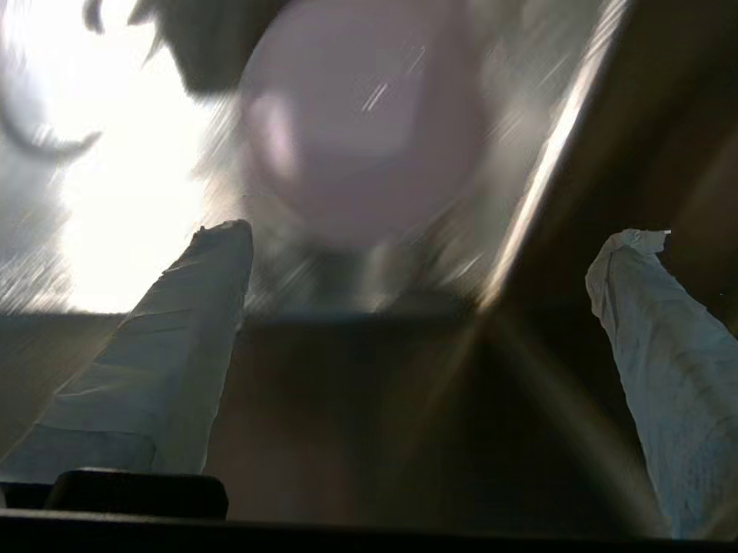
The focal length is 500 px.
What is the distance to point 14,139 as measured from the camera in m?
0.219

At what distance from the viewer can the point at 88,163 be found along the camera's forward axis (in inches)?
9.21

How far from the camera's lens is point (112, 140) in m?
0.234

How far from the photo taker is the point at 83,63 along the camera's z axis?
21.6 centimetres

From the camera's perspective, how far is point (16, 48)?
0.677ft

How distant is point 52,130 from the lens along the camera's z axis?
221 mm

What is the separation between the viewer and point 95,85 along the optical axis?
22.1 centimetres

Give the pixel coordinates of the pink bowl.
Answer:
[360, 115]
